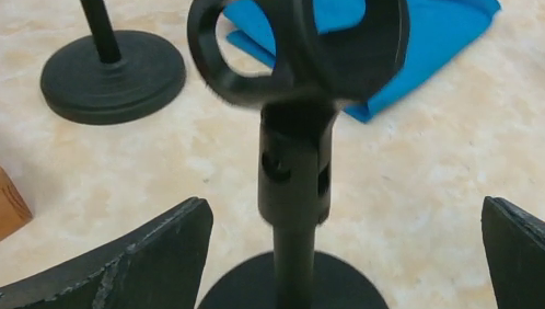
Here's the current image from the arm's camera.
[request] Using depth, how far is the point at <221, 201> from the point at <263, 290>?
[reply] 0.082 m
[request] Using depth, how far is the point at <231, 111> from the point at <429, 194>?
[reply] 0.172 m
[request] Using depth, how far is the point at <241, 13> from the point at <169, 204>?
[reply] 0.206 m
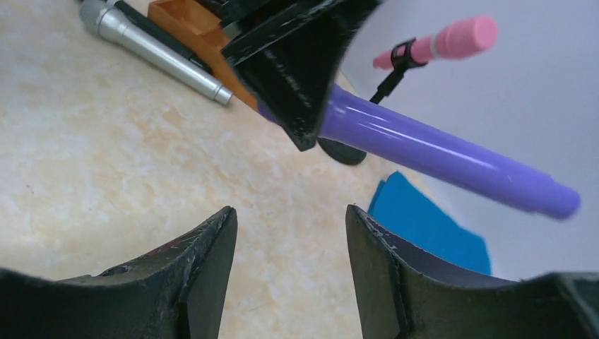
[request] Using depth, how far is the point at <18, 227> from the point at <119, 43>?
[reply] 0.299 m
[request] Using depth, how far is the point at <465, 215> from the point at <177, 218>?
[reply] 0.569 m
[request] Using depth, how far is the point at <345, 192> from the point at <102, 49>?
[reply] 0.425 m
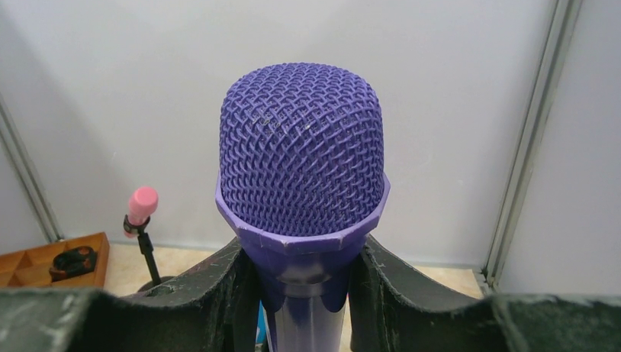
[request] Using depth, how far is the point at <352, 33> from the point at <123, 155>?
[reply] 0.622 m
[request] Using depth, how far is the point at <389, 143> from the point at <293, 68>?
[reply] 0.660 m
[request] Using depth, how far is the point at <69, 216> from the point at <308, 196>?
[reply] 1.105 m
